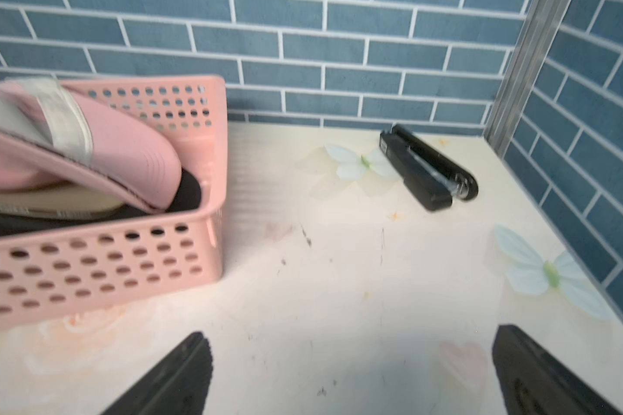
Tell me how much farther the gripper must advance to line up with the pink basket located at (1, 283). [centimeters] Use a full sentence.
Looking down the gripper's axis, the fingertips are behind the pink basket located at (1, 283) by 7.4 cm.
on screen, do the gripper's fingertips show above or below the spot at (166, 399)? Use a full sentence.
In the photo, the gripper's fingertips are above the spot at (166, 399).
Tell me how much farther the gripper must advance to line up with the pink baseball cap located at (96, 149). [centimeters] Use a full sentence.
Looking down the gripper's axis, the fingertips are behind the pink baseball cap located at (96, 149) by 20.2 cm.
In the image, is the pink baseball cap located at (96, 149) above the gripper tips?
Yes.
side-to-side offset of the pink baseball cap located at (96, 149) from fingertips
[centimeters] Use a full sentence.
The lateral shift required before the jaws line up with the pink baseball cap located at (96, 149) is 24.7 cm left.
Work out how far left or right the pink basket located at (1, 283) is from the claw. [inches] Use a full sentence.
The TCP must translate sideways to align with the pink basket located at (1, 283), by 8.8 in left.
